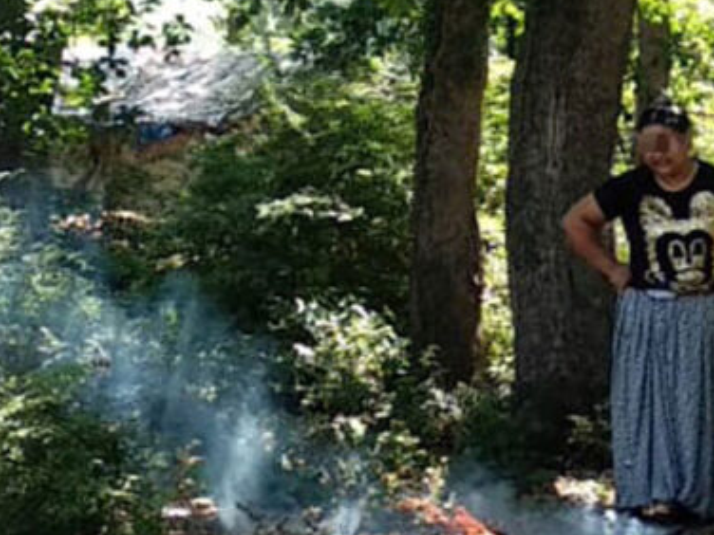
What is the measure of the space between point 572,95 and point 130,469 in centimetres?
340

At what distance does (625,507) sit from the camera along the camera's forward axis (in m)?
8.41

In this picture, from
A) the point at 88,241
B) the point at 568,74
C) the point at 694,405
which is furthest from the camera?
the point at 88,241

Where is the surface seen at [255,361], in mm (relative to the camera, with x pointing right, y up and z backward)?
(-605, -563, -11754)

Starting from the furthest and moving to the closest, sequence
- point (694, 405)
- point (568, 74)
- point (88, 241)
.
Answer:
point (88, 241) → point (568, 74) → point (694, 405)

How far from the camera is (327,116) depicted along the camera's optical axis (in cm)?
1467

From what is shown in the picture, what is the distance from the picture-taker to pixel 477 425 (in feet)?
34.8

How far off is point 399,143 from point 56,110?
2503 mm

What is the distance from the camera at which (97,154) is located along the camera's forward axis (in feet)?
56.4

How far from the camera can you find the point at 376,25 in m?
15.4

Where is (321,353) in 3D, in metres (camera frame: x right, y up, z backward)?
(-0.20, -0.50, -11.40)

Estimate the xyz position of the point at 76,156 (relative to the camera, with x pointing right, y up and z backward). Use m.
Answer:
(-2.59, 1.03, -18.47)

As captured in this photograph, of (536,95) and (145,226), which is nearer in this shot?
(536,95)

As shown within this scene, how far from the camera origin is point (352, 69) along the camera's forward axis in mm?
15692

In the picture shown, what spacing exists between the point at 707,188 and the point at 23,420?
2.93 metres

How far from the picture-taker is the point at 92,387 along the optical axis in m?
10.5

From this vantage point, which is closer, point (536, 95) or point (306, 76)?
point (536, 95)

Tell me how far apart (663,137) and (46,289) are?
164 inches

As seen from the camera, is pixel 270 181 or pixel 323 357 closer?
pixel 323 357

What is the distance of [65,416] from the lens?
8219 millimetres

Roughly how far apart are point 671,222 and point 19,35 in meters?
5.31

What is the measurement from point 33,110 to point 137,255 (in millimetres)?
1256

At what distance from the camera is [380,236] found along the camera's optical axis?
14071 millimetres
